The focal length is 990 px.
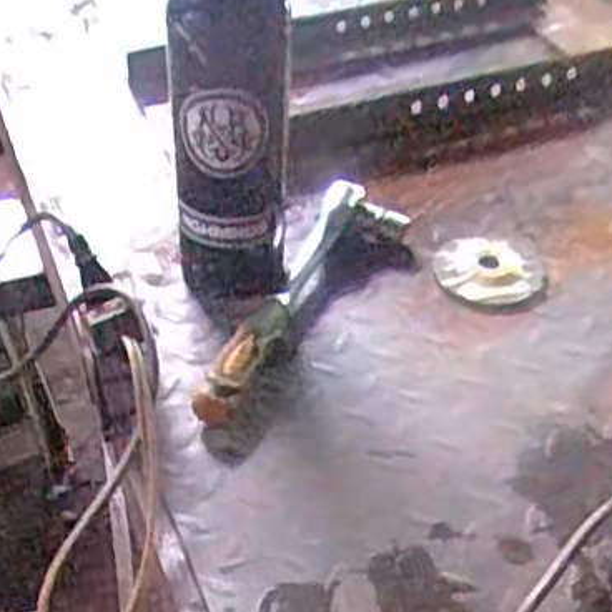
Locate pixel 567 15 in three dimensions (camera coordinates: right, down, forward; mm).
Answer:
(278, -308, 1096)

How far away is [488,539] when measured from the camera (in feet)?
1.862

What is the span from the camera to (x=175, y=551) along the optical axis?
0.550m

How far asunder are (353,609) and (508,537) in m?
0.104

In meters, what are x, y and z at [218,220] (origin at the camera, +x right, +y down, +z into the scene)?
(-0.061, -0.059, 0.688)

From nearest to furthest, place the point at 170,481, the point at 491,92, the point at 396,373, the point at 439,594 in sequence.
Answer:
the point at 439,594 < the point at 170,481 < the point at 396,373 < the point at 491,92

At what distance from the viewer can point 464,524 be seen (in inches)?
22.57

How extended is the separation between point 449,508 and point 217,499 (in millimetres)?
137

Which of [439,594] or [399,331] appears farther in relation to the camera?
[399,331]

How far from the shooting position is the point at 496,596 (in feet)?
1.757

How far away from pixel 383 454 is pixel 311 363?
0.088m

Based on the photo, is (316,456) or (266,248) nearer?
(316,456)

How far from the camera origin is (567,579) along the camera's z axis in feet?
1.800

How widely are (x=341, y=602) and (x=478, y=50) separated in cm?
71.1

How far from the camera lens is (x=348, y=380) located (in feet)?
2.169

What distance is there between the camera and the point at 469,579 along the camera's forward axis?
21.35 inches

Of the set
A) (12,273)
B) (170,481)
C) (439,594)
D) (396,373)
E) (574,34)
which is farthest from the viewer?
(574,34)

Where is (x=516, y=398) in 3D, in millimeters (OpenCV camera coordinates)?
(136, 60, 651)

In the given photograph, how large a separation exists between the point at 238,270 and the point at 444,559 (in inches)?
10.34

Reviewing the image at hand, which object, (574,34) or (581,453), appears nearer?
(581,453)

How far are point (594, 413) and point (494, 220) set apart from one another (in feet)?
0.736

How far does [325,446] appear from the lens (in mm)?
614

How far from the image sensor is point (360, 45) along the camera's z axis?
3.441 feet
